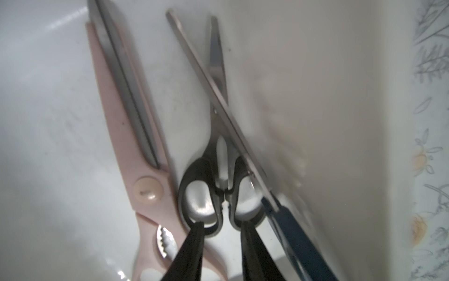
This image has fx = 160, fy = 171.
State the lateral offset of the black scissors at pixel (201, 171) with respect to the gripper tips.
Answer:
1.3cm to the left
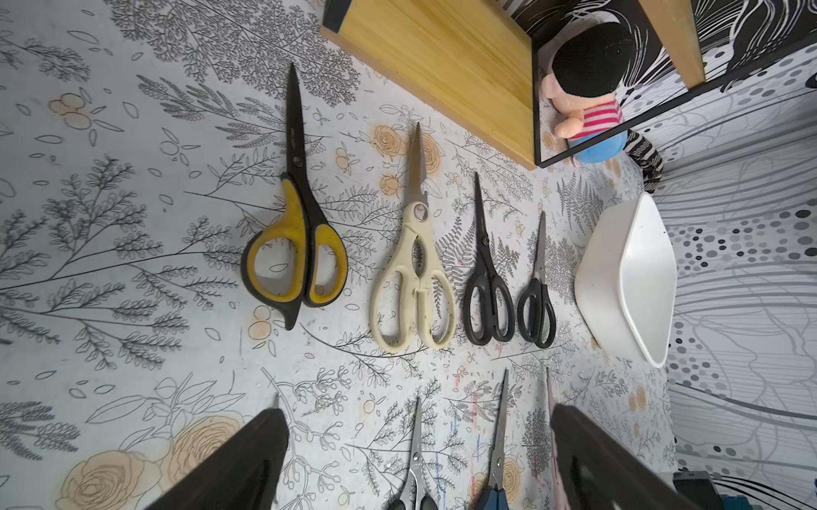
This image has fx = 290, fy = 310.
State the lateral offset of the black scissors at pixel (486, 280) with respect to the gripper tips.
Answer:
7.5cm to the right
